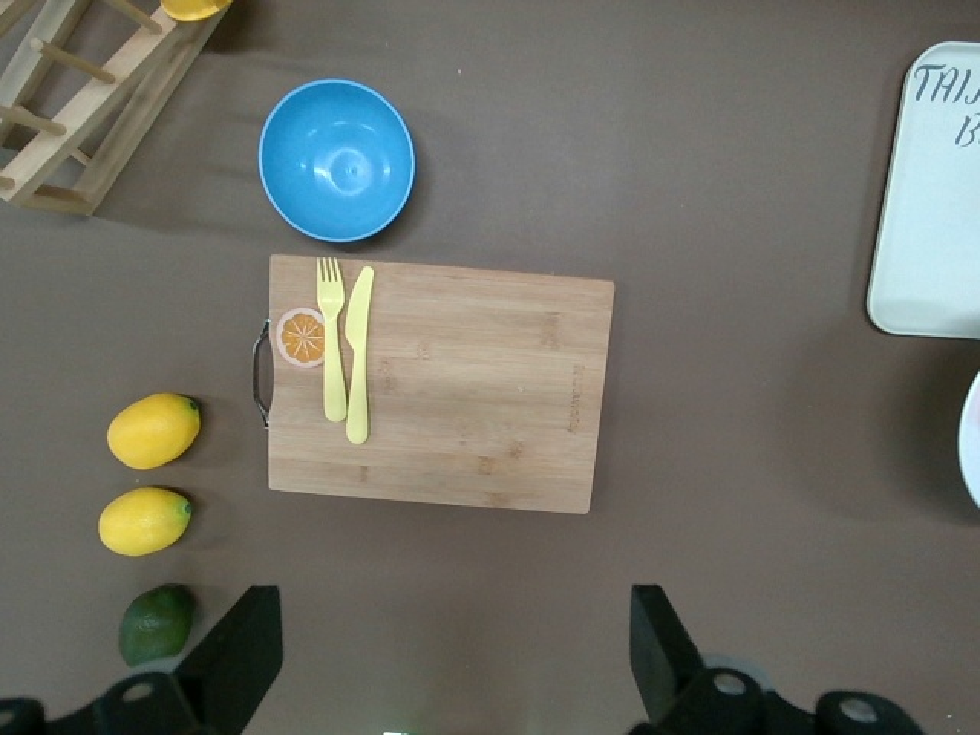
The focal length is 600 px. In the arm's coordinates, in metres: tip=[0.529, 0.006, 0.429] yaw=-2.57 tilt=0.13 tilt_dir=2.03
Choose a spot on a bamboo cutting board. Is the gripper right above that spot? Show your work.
Bamboo cutting board: pixel (460, 385)
Where the gripper would land: (490, 344)
Gap right in the image ≈ -0.031 m
Gap up in the image ≈ -0.039 m
Image right, in the arm's axes = (cos(yaw), sin(yaw)) = (cos(-2.57), sin(-2.57)) = (-0.841, -0.541)
Image up, in the arm's axes = (-sin(yaw), cos(yaw)) = (0.541, -0.841)
Move = gap right × image right + gap up × image up = -0.031 × (-0.841, -0.541) + (-0.039) × (0.541, -0.841) = (0.005, 0.050) m
New position = tip + move = (0.529, 0.006) + (0.005, 0.050) = (0.534, 0.056) m
Length of the move = √(0.005² + 0.050²) = 0.050 m
Lined up (within 0.02 m)? 0.050 ≥ 0.02, so no
